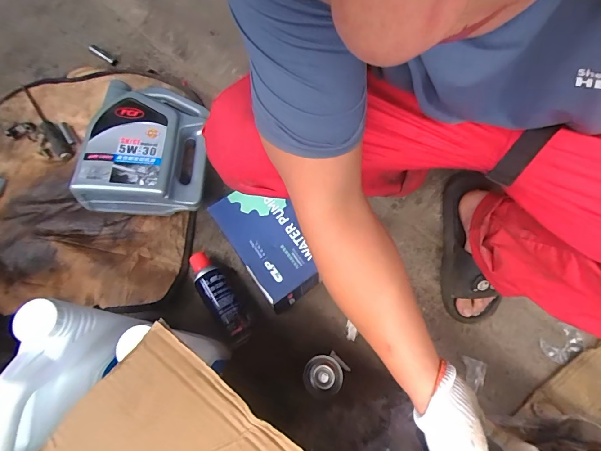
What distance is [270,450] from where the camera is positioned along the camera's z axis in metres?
0.34

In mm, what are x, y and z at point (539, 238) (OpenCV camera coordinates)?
(350, 19, 509)

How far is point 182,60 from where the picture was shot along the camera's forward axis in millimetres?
877

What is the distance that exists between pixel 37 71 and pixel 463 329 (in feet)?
3.61

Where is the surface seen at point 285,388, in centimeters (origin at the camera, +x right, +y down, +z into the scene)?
(-2.7, 29.7, 63.3)

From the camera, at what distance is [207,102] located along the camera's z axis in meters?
0.82

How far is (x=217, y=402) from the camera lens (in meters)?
0.35

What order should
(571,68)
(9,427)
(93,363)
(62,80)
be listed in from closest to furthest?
(571,68) < (9,427) < (93,363) < (62,80)

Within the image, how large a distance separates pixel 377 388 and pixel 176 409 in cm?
40.7

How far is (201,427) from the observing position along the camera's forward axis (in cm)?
34.6

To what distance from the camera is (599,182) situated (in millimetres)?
346

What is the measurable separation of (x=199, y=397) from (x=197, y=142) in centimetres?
53.0

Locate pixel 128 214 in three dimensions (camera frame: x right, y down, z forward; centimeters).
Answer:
(-35.6, -2.4, 71.7)

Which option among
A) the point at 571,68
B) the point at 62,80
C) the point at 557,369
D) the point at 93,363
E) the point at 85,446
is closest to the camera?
the point at 571,68

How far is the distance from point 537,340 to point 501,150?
45.1 centimetres

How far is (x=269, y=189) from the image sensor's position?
0.40 m

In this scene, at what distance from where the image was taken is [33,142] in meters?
0.77

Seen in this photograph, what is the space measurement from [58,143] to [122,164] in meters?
0.26

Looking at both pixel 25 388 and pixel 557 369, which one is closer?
pixel 25 388

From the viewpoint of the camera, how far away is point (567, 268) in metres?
0.46

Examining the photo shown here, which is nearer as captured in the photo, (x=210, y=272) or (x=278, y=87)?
(x=278, y=87)

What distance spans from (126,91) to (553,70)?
739mm

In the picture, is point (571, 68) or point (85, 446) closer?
point (571, 68)
